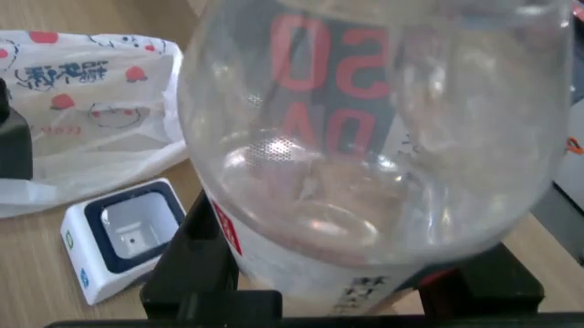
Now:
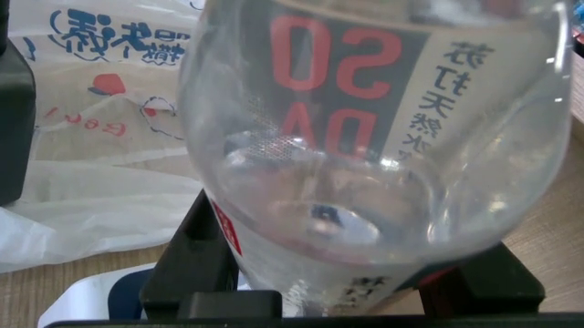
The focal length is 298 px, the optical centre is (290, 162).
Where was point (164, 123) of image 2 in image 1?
[106, 119]
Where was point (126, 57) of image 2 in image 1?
[68, 83]
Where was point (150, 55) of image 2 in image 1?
[83, 77]
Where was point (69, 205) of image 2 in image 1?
[59, 177]
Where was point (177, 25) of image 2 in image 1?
[95, 58]
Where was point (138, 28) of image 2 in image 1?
[70, 66]
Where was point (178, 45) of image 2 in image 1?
[101, 67]
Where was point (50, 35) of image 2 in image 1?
[17, 82]
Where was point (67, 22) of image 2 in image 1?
[25, 73]
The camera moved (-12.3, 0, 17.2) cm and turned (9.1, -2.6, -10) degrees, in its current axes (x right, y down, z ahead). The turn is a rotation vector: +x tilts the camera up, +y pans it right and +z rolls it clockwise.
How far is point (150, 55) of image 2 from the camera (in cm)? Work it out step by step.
Match in image 1: (83, 77)
Lens distortion: small
With the camera's turn undone = (83, 77) rotated by (-9.1, 2.6, 10) degrees = (123, 97)
Shift in y = 97 - 55 = 42 px
Pixels from centre = 97 - 162 = -65 px
Depth = (focal length * move down - pixels from centre * move ahead) / shift = (298 * 0 - (-65) * 17.2) / 42 = (0 - (-1118)) / 42 = 1118 / 42 = 26.6 cm
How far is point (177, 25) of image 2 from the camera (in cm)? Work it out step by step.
Match in image 1: (95, 58)
Lens distortion: small
With the camera's turn undone = (95, 58) rotated by (-9.1, 2.6, 10) degrees = (138, 82)
Shift in y = 82 - 25 = 57 px
Pixels from centre = 82 - 162 = -80 px
Depth = (focal length * move down - pixels from centre * move ahead) / shift = (298 * 0 - (-80) * 17.2) / 57 = (0 - (-1376)) / 57 = 1376 / 57 = 24.1 cm
